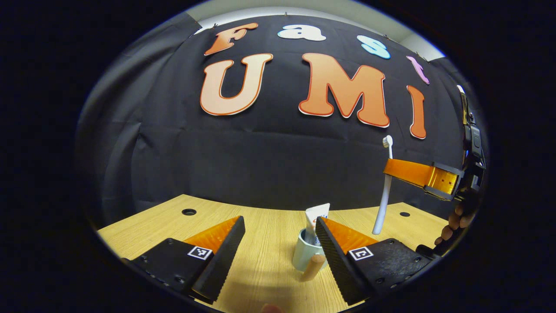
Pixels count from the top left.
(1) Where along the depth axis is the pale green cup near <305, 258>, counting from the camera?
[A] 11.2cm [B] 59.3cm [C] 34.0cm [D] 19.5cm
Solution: [D] 19.5cm
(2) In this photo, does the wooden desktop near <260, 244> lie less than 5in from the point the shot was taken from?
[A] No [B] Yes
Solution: [A] No
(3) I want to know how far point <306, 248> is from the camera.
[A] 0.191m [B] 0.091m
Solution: [A] 0.191m
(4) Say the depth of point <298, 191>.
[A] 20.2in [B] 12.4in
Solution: [A] 20.2in
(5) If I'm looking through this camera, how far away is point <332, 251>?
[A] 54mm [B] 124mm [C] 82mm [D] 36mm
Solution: [C] 82mm
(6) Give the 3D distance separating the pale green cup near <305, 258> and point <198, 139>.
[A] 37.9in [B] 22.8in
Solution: [B] 22.8in
